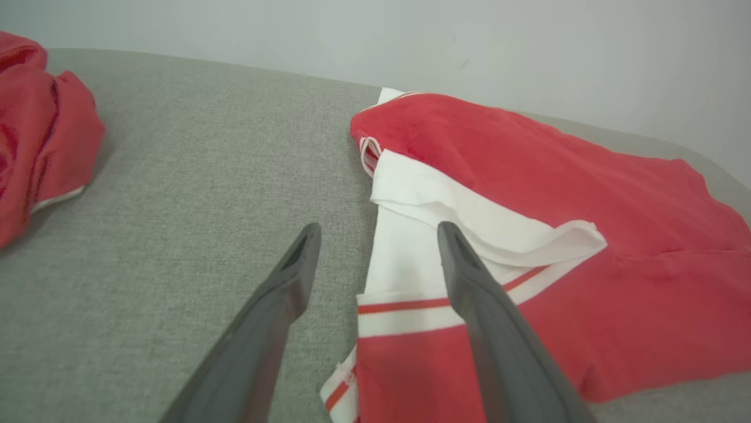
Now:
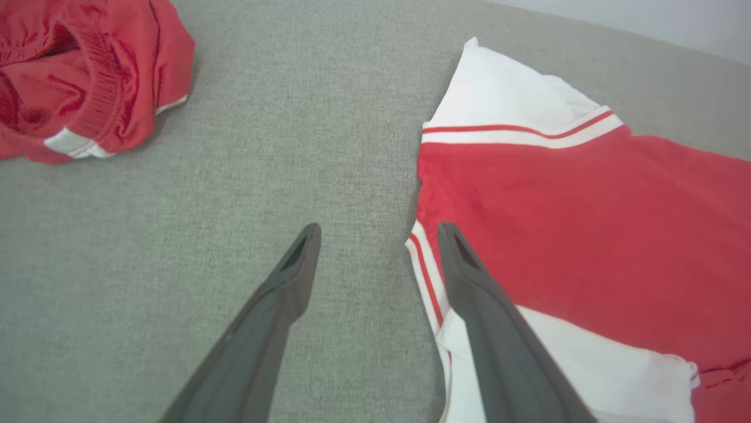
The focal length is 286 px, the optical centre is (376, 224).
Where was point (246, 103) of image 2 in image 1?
[158, 194]
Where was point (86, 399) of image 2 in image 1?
out of view
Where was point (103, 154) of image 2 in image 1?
out of view
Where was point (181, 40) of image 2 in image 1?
[84, 125]
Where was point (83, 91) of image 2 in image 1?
out of view
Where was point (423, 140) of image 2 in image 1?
moved
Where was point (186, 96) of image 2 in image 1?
[82, 188]
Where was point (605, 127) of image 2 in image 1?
moved
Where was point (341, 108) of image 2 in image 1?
[276, 199]
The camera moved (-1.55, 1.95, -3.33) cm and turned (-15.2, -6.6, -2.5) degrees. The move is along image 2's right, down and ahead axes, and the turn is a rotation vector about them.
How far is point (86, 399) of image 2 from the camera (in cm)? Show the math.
In image 1: out of view, so can't triangulate
Depth by eye ≈ 13.4 cm
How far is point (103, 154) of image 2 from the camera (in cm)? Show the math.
In image 1: out of view, so can't triangulate
Depth by eye ≈ 16.4 cm
